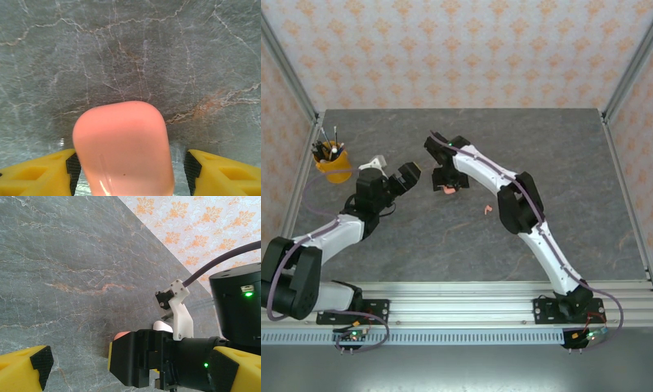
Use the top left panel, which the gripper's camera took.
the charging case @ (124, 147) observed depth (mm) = 72
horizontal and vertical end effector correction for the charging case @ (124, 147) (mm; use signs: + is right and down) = [-4, -20]
